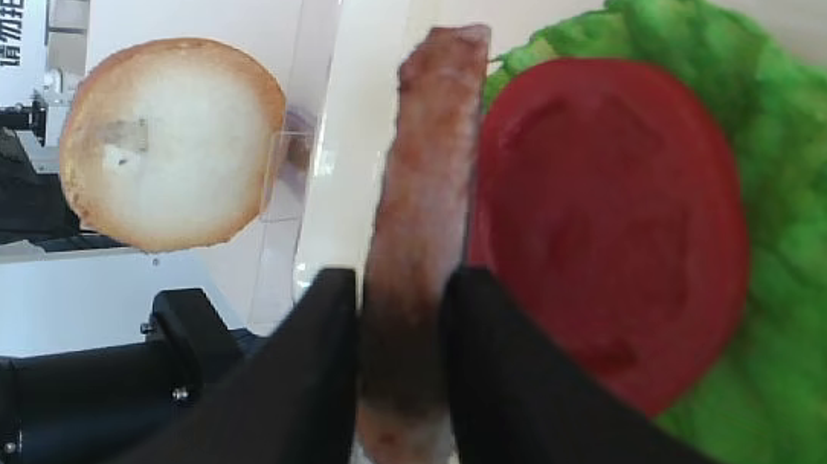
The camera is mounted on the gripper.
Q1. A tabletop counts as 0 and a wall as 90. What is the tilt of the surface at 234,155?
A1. About 90°.

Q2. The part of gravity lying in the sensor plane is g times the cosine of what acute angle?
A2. About 36°.

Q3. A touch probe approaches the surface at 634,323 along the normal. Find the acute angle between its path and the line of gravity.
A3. About 2°.

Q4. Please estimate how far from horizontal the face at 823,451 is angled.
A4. About 5°.

